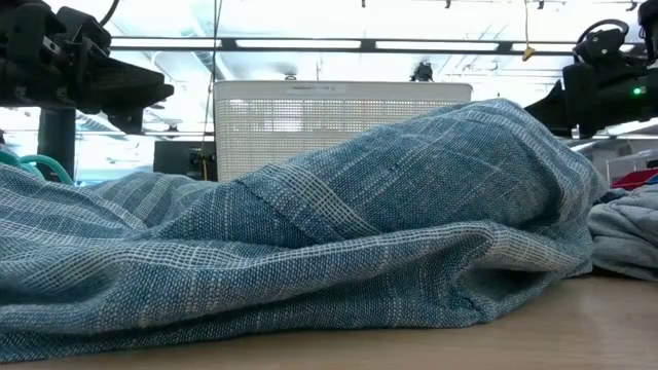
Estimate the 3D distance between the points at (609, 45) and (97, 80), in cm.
56.7
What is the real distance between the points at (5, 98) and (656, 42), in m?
0.73
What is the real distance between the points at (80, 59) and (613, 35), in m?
0.58
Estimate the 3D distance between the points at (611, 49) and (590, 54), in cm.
1.8
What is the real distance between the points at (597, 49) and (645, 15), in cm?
7.1
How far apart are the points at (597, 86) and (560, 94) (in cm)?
5.0
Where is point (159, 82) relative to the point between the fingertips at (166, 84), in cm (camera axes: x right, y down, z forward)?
0.1, 0.3, -1.6
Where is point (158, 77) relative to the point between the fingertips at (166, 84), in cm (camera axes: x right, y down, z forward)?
0.0, -0.3, -1.7
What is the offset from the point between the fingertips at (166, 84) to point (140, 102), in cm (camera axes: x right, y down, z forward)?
-3.6, 1.8, 1.1
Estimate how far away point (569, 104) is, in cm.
36.2
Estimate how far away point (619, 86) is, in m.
0.39
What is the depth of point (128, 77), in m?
0.36
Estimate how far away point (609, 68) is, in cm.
39.3
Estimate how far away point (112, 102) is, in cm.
41.0
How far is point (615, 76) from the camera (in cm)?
38.8
